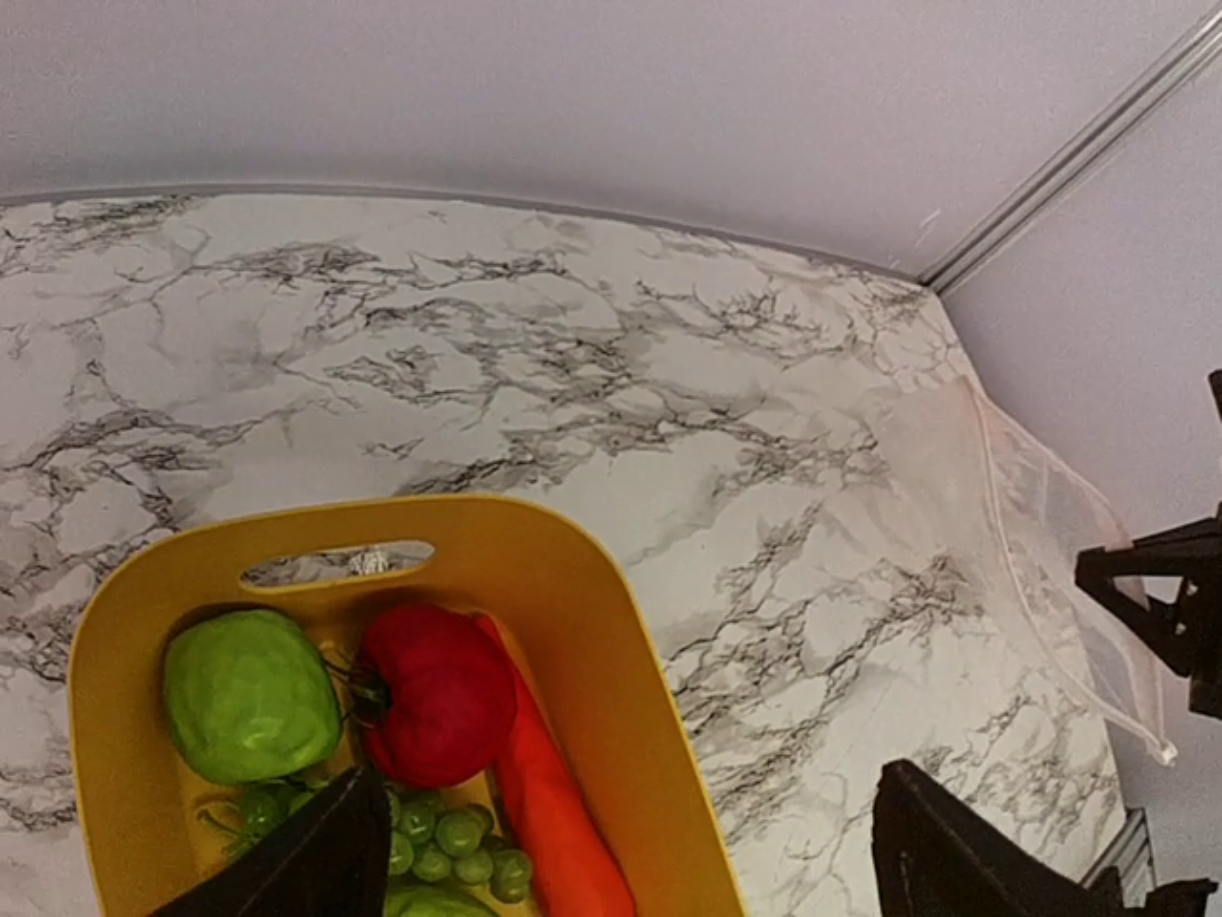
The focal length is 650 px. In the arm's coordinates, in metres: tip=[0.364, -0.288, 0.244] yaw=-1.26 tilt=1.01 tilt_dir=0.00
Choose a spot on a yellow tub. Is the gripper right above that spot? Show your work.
Yellow tub: pixel (516, 562)
Going straight down, the gripper lands at: (433, 795)
Error right in the picture ≈ 0.023 m
Error up in the picture ≈ 0.100 m
Picture right, in the arm's axes = (cos(yaw), sin(yaw)) = (cos(-1.26), sin(-1.26)) = (0.306, -0.952)
Picture up, in the arm's axes = (-sin(yaw), cos(yaw)) = (0.952, 0.306)
Move = error right · picture right + error up · picture up = 0.023 · (0.306, -0.952) + 0.100 · (0.952, 0.306) = (0.102, 0.009) m
Goal = tip + move = (0.364, -0.288) + (0.102, 0.009) = (0.466, -0.279) m
Length of the move = √(0.102² + 0.009²) = 0.102 m
Lined up (within 0.02 m)? 0.102 ≥ 0.02, so no
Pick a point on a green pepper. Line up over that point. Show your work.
Green pepper: pixel (252, 707)
Going straight down, the gripper lands at: (433, 795)
Error right in the picture ≈ -0.077 m
Error up in the picture ≈ 0.024 m
Picture right, in the arm's axes = (cos(yaw), sin(yaw)) = (cos(-1.26), sin(-1.26)) = (0.306, -0.952)
Picture up, in the arm's axes = (-sin(yaw), cos(yaw)) = (0.952, 0.306)
Move = error right · picture right + error up · picture up = -0.077 · (0.306, -0.952) + 0.024 · (0.952, 0.306) = (-0.001, 0.081) m
Goal = tip + move = (0.364, -0.288) + (-0.001, 0.081) = (0.363, -0.207) m
Length of the move = √((-0.001)² + 0.081²) = 0.081 m
Lined up before the move (within 0.02 m)? 0.081 ≥ 0.02, so no
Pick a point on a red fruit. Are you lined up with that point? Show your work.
Red fruit: pixel (447, 673)
Going straight down, the gripper lands at: (433, 795)
Error right in the picture ≈ -0.003 m
Error up in the picture ≈ 0.048 m
Picture right, in the arm's axes = (cos(yaw), sin(yaw)) = (cos(-1.26), sin(-1.26)) = (0.306, -0.952)
Picture up, in the arm's axes = (-sin(yaw), cos(yaw)) = (0.952, 0.306)
Move = error right · picture right + error up · picture up = -0.003 · (0.306, -0.952) + 0.048 · (0.952, 0.306) = (0.045, 0.018) m
Goal = tip + move = (0.364, -0.288) + (0.045, 0.018) = (0.409, -0.270) m
Length of the move = √(0.045² + 0.018²) = 0.048 m
Lined up (within 0.02 m)? 0.048 ≥ 0.02, so no
